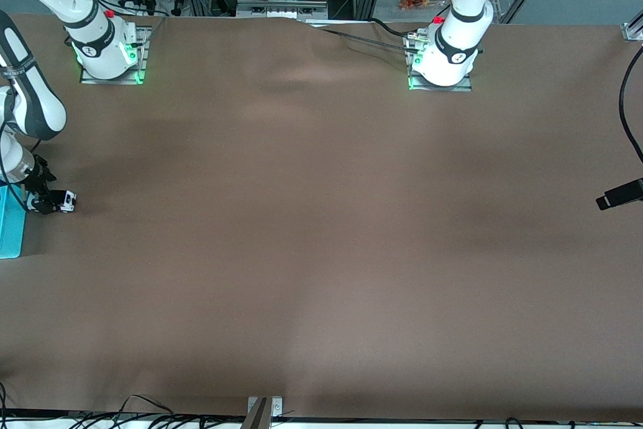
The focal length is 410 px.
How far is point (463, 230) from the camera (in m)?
1.097
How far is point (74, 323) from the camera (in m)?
1.019
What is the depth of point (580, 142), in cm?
119.1
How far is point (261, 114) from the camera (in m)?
1.208
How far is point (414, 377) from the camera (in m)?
0.979
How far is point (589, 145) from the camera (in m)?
1.186
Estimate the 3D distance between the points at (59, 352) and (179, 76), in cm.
85.0
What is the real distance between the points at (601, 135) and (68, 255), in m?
1.559
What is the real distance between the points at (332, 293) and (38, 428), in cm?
76.9
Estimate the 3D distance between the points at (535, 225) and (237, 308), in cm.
83.6
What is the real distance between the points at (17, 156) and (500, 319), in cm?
120.0
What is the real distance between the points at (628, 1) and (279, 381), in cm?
303.0
